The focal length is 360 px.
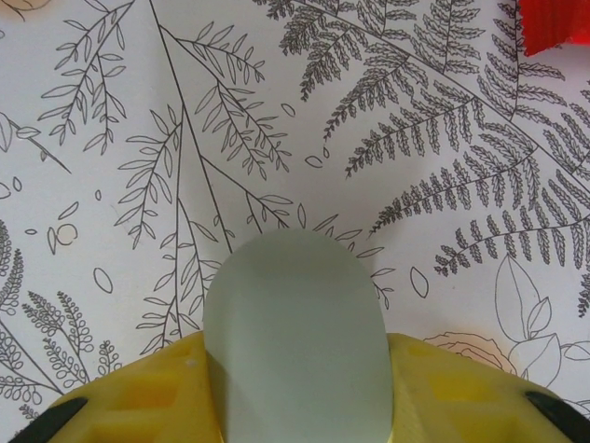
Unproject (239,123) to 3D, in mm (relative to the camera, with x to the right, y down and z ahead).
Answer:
(-16, -28, 105)

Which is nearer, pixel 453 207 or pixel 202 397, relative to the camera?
pixel 202 397

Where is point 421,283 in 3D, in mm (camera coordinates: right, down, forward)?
(37, 18, 105)

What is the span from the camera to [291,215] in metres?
0.105

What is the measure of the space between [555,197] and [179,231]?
0.369 feet

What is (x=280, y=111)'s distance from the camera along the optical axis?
0.348ft

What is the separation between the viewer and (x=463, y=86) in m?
0.108

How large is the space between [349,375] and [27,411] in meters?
0.091

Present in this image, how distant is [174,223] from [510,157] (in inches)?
3.98

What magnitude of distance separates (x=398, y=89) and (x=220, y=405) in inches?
3.77

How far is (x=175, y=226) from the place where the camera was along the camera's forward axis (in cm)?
10.4

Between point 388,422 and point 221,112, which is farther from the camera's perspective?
point 221,112

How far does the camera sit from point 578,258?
107 mm

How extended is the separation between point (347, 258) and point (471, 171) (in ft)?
0.172

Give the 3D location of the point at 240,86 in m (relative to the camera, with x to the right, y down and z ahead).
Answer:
(-0.016, -0.039, 0.106)

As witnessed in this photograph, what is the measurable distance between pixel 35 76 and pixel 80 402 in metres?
0.092

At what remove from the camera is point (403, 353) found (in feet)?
0.255

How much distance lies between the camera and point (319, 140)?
0.106m

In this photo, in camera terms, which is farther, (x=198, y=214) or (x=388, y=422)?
(x=198, y=214)

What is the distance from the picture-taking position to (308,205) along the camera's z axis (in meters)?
0.105

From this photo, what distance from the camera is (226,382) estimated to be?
74 mm
